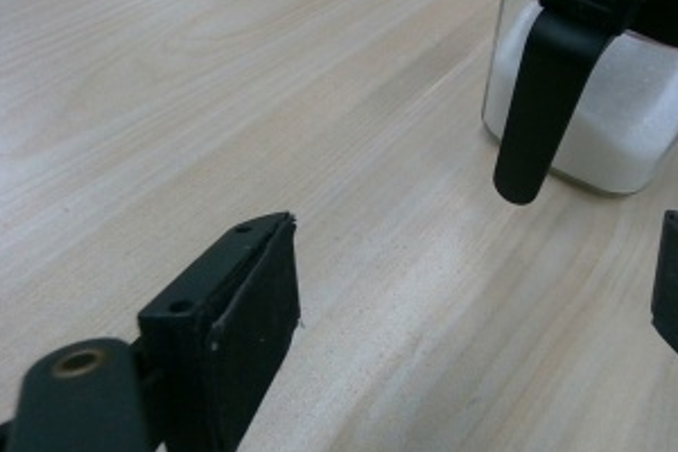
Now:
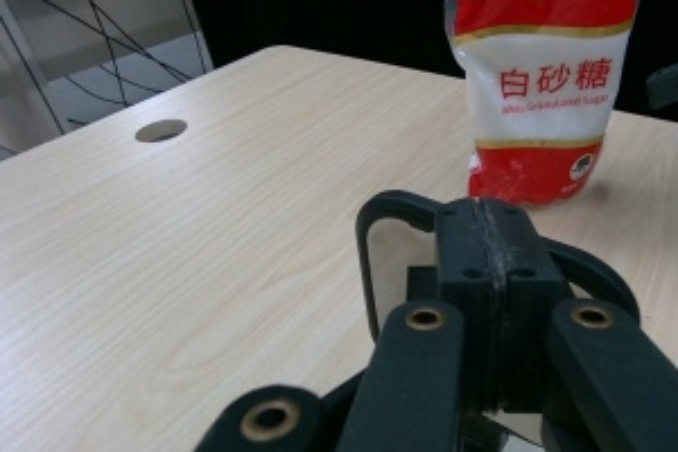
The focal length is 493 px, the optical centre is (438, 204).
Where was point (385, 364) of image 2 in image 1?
on the gripper
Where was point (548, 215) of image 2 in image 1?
out of view
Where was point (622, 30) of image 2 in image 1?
out of view
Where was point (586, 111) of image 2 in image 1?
out of view
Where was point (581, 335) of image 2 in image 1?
on the gripper
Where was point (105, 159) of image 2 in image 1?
out of view
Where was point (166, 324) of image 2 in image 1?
out of view
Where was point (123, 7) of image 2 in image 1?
out of view
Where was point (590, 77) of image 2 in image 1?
out of view
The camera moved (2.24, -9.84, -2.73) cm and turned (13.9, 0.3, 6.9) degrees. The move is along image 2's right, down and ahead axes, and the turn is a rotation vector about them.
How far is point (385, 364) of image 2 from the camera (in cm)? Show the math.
In image 1: it moves with the camera, so can't triangulate
Depth by eye ≈ 6.2 cm
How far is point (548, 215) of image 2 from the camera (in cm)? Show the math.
In image 1: out of view, so can't triangulate
Depth by eye ≈ 37.3 cm
